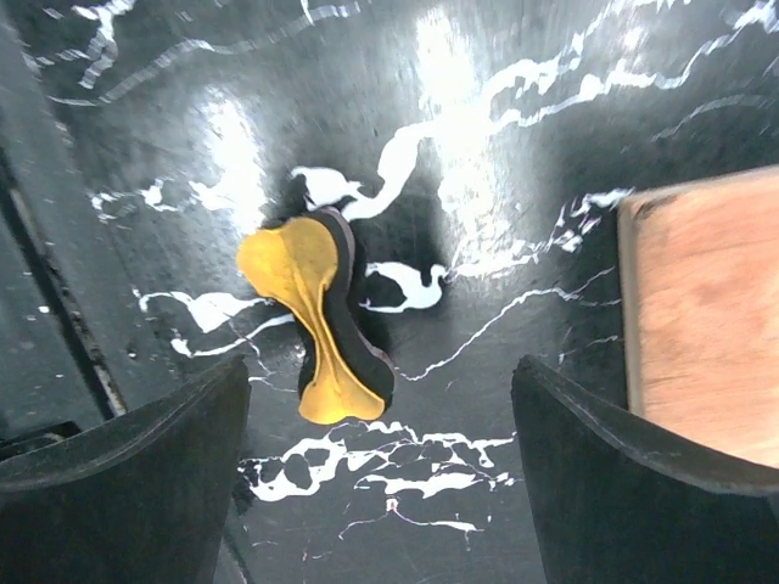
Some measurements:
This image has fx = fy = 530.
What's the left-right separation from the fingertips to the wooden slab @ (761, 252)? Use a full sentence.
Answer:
In the left-right direction, the wooden slab @ (761, 252) is displaced from the claw by 0.143 m to the right.
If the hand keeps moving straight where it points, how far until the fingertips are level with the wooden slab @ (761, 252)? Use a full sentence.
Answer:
Depth-wise, along the approach, the wooden slab @ (761, 252) lies in front of the fingers by 0.049 m.
